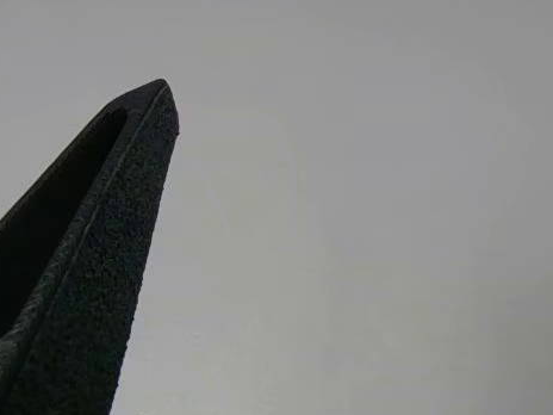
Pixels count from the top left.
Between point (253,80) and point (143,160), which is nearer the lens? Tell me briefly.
Pretty sure it's point (143,160).
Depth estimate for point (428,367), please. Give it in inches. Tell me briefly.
It's roughly 9.4 in from the lens.
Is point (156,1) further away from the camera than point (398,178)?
yes
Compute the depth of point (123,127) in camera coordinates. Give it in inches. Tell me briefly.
It's 4.3 in away.
